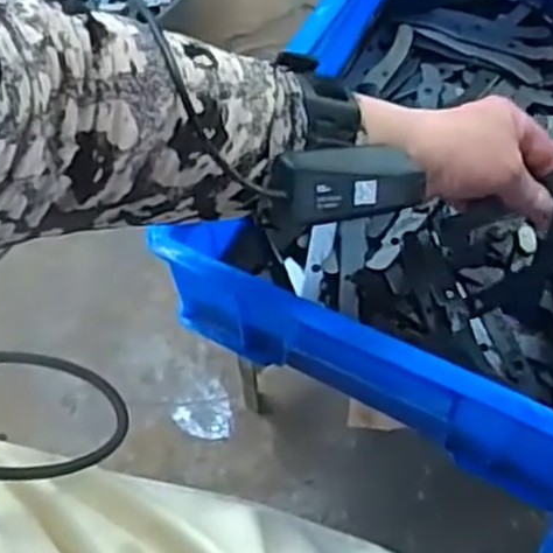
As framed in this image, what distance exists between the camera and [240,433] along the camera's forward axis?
1261mm

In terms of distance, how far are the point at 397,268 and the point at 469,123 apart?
13.2 cm

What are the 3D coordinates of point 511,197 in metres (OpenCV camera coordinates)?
(0.138, -0.047, 0.495)

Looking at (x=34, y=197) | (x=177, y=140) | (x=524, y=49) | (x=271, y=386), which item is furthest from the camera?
(x=271, y=386)

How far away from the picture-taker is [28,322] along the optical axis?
4.291 ft

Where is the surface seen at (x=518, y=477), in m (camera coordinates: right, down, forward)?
(0.157, 0.130, 0.551)

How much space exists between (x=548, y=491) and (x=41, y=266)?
95.9 cm

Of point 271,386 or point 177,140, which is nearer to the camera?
point 177,140

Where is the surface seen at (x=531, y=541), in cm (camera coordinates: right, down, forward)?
(34.4, 35.7, 114.9)

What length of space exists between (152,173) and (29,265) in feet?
3.384

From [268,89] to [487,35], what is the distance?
1.164 feet

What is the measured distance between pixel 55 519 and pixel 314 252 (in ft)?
0.889

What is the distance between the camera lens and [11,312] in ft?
4.292

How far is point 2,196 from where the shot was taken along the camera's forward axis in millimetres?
281

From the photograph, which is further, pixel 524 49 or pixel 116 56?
pixel 524 49

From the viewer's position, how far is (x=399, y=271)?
572mm

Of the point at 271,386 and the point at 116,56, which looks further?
the point at 271,386

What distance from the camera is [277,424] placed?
1.255 m

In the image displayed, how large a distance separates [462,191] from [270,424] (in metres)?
0.838

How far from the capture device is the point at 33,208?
1.013 feet

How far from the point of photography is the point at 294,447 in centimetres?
125.2

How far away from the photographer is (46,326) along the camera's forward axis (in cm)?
131.0

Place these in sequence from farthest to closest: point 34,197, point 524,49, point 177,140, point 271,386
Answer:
point 271,386, point 524,49, point 177,140, point 34,197
